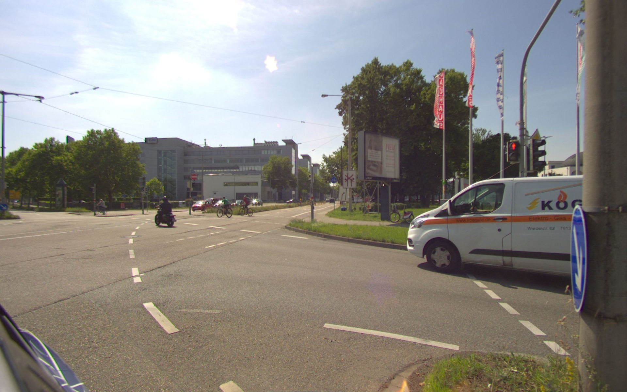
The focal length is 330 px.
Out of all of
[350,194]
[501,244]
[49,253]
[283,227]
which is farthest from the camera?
[350,194]

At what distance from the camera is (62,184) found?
179ft

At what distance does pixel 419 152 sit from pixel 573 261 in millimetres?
42863

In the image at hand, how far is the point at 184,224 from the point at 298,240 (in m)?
9.84

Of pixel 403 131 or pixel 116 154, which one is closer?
pixel 403 131

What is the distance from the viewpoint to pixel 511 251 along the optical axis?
5932mm

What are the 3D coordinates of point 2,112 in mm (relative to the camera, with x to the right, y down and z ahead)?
(-24674, -6442, 26272)

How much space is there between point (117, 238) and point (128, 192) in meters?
61.3

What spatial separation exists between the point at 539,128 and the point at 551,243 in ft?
16.0

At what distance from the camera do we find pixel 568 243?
542 centimetres

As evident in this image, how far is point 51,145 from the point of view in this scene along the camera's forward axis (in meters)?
60.0

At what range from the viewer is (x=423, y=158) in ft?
145

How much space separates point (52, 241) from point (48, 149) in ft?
209

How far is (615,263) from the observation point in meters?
5.05

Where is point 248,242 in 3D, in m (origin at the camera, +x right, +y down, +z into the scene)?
(-2.06, 1.60, 11.14)

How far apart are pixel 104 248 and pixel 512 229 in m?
10.6

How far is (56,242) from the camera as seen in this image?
11015mm

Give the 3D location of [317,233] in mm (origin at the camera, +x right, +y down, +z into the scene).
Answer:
(389, 1580, 13731)

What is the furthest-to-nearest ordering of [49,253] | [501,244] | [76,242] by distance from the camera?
[76,242] → [49,253] → [501,244]

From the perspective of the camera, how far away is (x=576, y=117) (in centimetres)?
2021

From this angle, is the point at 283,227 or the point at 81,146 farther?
the point at 81,146

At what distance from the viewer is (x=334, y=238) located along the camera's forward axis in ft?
41.3

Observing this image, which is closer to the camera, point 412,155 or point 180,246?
point 180,246
